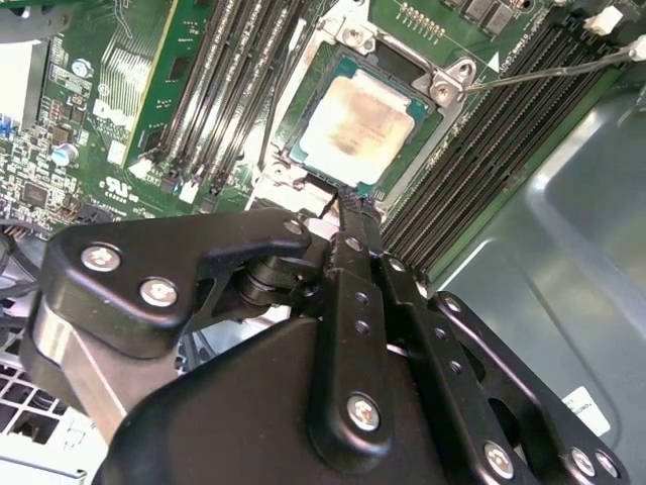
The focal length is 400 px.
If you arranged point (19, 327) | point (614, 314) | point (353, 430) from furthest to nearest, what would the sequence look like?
point (19, 327)
point (614, 314)
point (353, 430)

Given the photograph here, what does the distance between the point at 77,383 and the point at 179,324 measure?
0.020 meters

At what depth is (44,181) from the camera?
207mm

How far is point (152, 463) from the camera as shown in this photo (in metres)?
0.048

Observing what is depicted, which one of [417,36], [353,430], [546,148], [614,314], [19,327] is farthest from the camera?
[19,327]

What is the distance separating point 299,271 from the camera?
110 mm

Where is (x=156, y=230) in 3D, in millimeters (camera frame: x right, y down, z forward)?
(-34, -2, 83)

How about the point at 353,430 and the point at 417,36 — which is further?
the point at 417,36

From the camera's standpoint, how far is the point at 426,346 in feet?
0.288

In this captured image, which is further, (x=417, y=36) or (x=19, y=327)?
(x=19, y=327)

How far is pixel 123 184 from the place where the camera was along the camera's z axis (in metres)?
0.208

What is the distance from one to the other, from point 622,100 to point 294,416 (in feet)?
0.656

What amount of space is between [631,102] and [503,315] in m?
0.108

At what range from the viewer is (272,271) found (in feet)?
0.351

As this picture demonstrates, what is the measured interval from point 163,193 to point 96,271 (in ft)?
0.508

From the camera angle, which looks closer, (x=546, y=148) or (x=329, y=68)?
(x=329, y=68)

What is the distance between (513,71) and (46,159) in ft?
0.743

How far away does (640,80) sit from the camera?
169 mm

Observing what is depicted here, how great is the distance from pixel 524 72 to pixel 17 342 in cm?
31.0

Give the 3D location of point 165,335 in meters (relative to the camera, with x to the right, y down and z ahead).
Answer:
(-0.026, 0.016, 0.066)

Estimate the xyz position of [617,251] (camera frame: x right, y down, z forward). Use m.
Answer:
(0.112, 0.004, 0.149)

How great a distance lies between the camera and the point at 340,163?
0.192 meters

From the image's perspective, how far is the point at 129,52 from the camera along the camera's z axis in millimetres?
173
